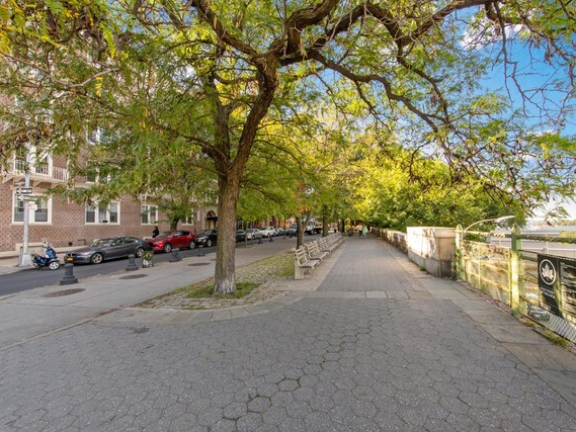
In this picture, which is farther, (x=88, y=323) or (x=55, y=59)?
(x=88, y=323)

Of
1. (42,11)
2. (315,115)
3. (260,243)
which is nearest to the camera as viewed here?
(42,11)

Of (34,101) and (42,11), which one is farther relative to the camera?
(34,101)

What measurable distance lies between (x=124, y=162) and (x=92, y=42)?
1.99 meters

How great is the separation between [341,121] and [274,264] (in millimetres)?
7885

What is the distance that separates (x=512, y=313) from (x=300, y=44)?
6.12 meters

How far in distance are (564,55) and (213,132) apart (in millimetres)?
6519

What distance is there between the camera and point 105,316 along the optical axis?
6.38 metres

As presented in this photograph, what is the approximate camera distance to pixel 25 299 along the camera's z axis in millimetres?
8144

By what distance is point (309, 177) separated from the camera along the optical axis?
9188mm

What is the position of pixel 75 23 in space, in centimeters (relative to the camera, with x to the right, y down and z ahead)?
(-234, -212, 331)

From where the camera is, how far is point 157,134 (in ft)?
14.3

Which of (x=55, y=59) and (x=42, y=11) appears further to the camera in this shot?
(x=55, y=59)

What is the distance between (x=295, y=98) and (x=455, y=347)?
6418 millimetres

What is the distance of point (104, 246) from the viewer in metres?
17.4

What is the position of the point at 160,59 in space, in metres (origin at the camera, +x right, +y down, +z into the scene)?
(-2.21, -2.72, 5.21)

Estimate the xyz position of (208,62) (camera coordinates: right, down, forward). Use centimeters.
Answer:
(-160, -308, 601)

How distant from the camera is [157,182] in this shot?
16.3 ft

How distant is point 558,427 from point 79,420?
14.2 feet

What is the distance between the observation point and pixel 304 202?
13.0 meters

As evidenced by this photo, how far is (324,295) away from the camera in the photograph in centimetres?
754

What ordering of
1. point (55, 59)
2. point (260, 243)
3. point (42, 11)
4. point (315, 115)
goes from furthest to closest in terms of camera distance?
point (260, 243) > point (315, 115) > point (55, 59) > point (42, 11)

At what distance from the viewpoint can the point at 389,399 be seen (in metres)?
3.05
